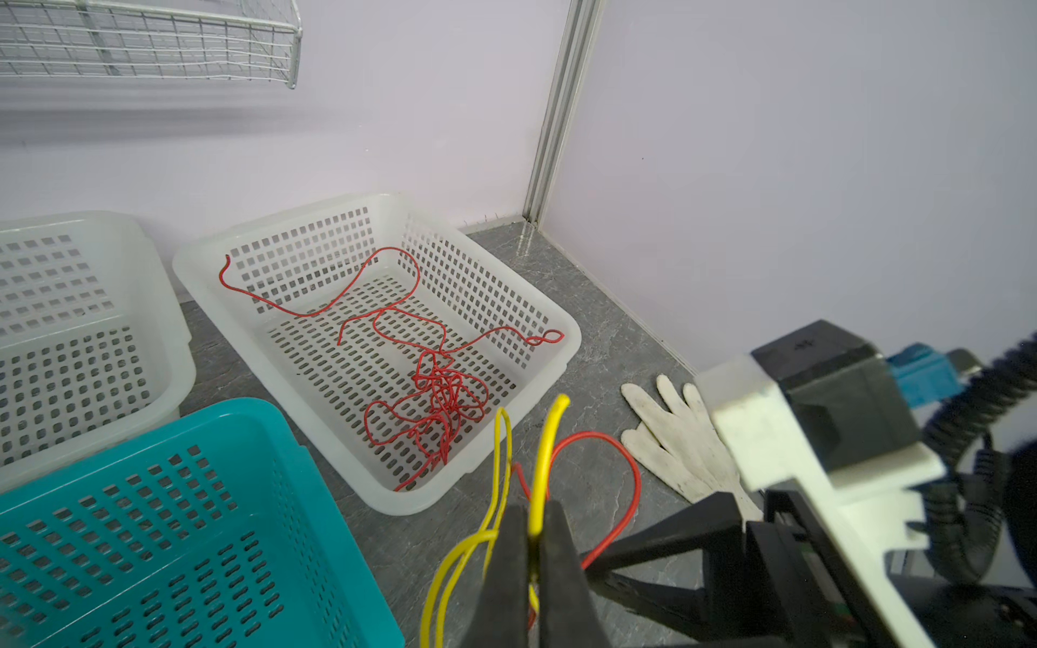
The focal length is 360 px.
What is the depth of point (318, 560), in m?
0.235
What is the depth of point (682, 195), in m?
0.556
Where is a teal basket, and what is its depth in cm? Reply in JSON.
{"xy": [185, 541], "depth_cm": 28.0}
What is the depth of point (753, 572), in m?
0.151
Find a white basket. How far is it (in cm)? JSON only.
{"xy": [297, 252], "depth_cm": 43.7}
